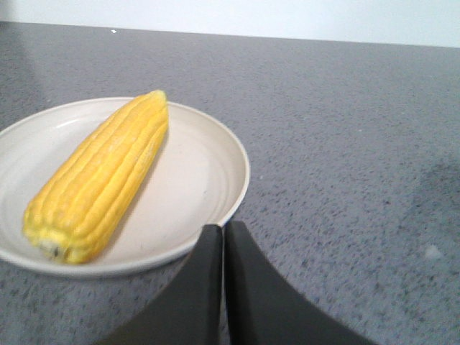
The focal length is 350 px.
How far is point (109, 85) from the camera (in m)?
0.409
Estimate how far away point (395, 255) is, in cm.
24.3
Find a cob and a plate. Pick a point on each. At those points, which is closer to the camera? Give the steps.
Cob: at (72, 217), depth ≈ 18.8 cm
Plate: at (194, 187), depth ≈ 27.0 cm
Depths: 18.8 < 27.0
Answer: cob
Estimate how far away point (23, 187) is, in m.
0.248
